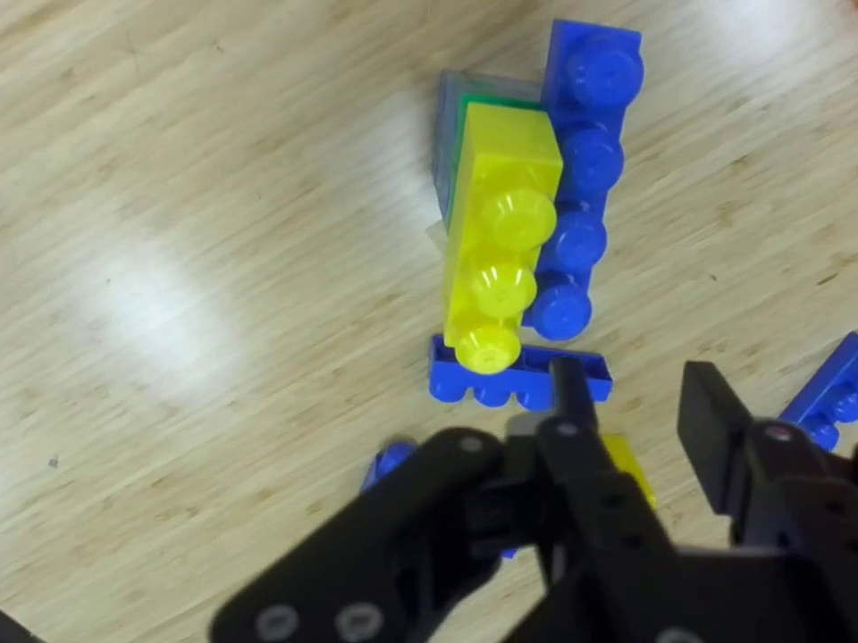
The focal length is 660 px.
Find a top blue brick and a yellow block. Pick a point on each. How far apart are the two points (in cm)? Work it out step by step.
Top blue brick: pixel (594, 68), depth ≈ 23.5 cm
Yellow block: pixel (503, 220), depth ≈ 22.5 cm
Difference in the image plane ≈ 6.5 cm
Depth difference = 23.5 − 22.5 = 1.0 cm
Distance = √(difference in the image plane² + depth difference²) = √(6.5² + 1.0²) = 6.6 cm
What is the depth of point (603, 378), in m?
0.455
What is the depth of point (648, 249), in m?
0.454
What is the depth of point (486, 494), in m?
0.115
